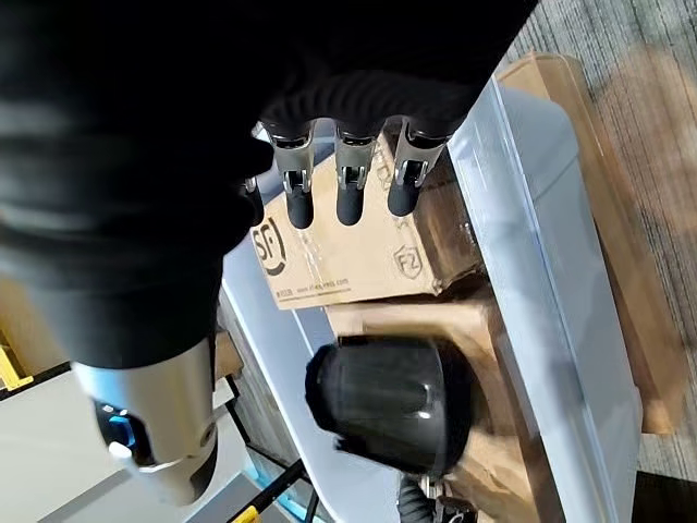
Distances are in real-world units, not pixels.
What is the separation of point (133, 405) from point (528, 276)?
0.618 feet

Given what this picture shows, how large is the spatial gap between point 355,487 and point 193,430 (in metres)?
0.620

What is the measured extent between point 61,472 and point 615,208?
223.0 centimetres

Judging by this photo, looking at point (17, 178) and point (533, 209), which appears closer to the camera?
point (17, 178)

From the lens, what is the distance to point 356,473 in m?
0.599

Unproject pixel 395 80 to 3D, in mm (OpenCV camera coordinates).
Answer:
(13, -41, 71)

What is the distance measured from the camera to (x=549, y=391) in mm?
197

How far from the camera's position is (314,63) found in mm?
62

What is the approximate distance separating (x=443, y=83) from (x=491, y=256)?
0.437ft

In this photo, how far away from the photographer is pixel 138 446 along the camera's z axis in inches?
2.72

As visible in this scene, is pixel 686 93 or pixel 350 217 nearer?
pixel 350 217

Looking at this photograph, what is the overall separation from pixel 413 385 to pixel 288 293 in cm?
20.5

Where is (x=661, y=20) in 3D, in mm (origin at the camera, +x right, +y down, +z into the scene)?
(381, -299, 383)

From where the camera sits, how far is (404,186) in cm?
15.1

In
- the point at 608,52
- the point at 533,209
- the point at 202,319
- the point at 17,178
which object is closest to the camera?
the point at 17,178

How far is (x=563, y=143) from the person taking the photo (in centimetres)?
33.3

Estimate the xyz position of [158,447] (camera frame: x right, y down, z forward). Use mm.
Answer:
(-36, 35, 72)

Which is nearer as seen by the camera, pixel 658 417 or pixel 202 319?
pixel 202 319

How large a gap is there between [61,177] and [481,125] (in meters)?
0.180

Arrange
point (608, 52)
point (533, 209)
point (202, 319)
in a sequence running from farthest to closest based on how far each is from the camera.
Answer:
point (608, 52) > point (533, 209) > point (202, 319)

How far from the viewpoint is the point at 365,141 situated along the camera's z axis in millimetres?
128

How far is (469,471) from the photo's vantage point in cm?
38.9

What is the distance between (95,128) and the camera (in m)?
0.043
